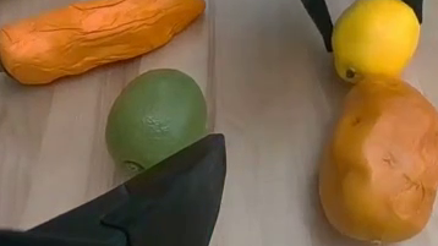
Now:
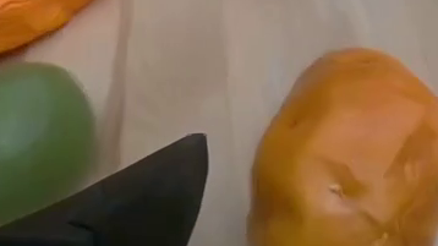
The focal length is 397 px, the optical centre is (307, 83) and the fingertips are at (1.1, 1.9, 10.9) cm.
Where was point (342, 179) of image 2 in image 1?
[389, 154]
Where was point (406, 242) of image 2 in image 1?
[424, 192]
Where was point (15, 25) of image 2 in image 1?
[141, 40]
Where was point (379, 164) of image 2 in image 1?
[409, 147]
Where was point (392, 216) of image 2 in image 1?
[417, 176]
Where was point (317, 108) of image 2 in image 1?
[371, 113]
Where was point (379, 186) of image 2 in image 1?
[410, 159]
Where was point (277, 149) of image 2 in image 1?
[346, 137]
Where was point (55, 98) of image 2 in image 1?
[192, 94]
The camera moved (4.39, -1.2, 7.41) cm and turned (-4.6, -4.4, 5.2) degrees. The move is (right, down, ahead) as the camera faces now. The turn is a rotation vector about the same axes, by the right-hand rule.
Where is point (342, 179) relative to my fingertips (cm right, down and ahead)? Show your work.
In image 1: (389, 154)
Lens distortion: small
Without the rotation = (389, 154) rotated by (4.6, 4.4, -5.2) degrees = (425, 113)
Parallax in x = 425 - 342 = 83 px
Pixels from centre = 425 - 307 = 118 px
Depth = (focal length * move right - pixels from centre * move ahead) / parallax = (397 * 4.39 - 118 * 7.41) / 83 = (1742.83 - 874.38) / 83 = 868.45 / 83 = 10.5 cm
Right of the camera = (x - centre x) * depth / focal length = (342 - 307) * 10.5 / 397 = 0.9 cm
Down from the camera = (y - centre y) * depth / focal length = (179 - 83) * 10.5 / 397 = 2.5 cm
Offset = (right, down, depth) - fingertips = (0.9, 2.5, 10.5) - (1.1, 1.9, 10.9) = (-0.2, 0.6, -0.4) cm
Would closing now pinch that exact spot? yes
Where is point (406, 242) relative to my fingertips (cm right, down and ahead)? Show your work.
In image 1: (424, 192)
Lens distortion: small
Without the rotation = (424, 192) rotated by (4.6, 4.4, -5.2) degrees = (464, 148)
Parallax in y = 148 - 242 = -94 px
Pixels from centre = 148 - 83 = 65 px
Depth = (focal length * move down - pixels from centre * move ahead) / parallax = (397 * (-1.2) - 65 * 7.41) / (-94) = (-476.4 - 481.65) / (-94) = -958.05 / (-94) = 10.2 cm
Right of the camera = (x - centre x) * depth / focal length = (406 - 307) * 10.2 / 397 = 2.5 cm
Down from the camera = (y - centre y) * depth / focal length = (242 - 83) * 10.2 / 397 = 4.1 cm
Offset = (right, down, depth) - fingertips = (2.5, 4.1, 10.2) - (1.1, 1.9, 10.9) = (1.4, 2.2, -0.7) cm
Would closing now pinch that exact spot? no
